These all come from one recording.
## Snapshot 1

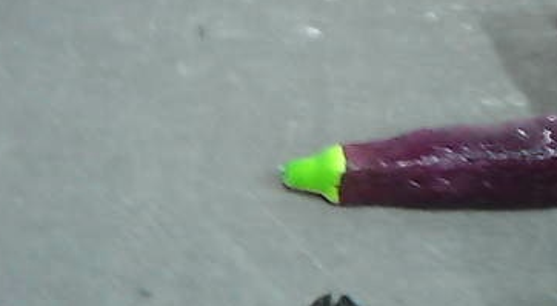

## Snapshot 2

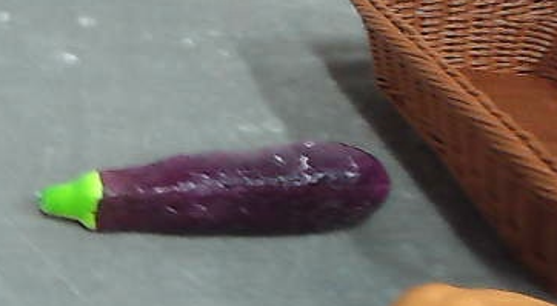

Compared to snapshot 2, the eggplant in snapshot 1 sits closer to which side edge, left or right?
right

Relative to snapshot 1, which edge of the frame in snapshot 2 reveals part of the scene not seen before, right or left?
right

